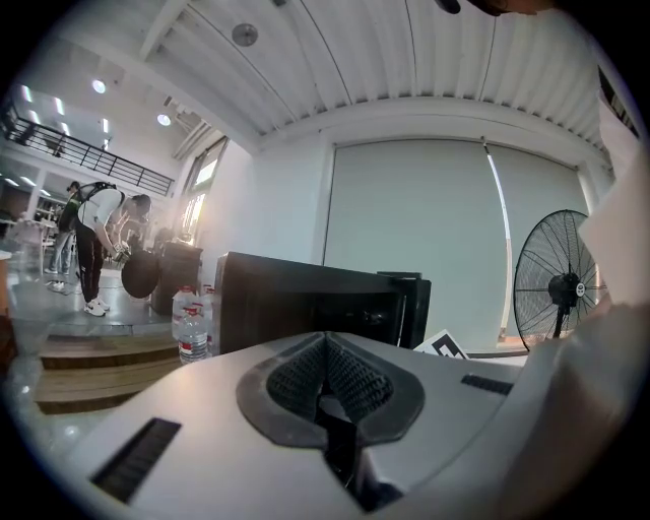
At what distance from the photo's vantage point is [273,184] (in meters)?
1.807

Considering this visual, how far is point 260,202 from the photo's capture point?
1.854 m

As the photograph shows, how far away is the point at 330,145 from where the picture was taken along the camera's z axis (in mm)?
1718

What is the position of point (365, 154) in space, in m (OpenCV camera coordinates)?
(0.478, -1.273, 1.632)

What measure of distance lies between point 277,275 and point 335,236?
1505 mm

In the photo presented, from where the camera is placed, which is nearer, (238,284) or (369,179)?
(238,284)

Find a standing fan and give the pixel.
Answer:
(562, 284)

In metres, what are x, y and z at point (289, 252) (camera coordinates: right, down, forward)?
(-0.368, -0.070, 1.550)

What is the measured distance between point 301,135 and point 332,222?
4.544ft

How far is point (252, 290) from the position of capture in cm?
14.7

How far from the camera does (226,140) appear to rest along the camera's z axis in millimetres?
3422

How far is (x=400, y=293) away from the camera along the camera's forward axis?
35.2 cm

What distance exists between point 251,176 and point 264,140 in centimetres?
62.0

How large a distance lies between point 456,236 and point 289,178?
1904 mm

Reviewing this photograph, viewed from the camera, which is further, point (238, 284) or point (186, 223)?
point (186, 223)

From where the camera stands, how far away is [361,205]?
1574mm

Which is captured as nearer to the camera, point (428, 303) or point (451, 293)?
point (428, 303)

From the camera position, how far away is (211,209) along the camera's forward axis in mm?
2398
